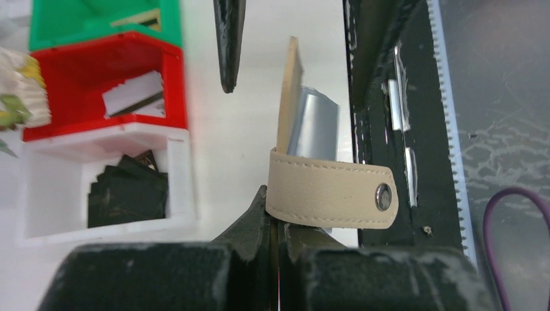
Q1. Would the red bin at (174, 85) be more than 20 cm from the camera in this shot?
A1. Yes.

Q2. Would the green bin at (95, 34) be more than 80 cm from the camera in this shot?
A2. No.

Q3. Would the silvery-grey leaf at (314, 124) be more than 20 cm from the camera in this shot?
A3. No.

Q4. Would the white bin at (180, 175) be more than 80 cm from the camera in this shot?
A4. No.

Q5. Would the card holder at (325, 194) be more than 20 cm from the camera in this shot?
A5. No.

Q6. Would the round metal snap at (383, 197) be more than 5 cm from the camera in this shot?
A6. Yes.

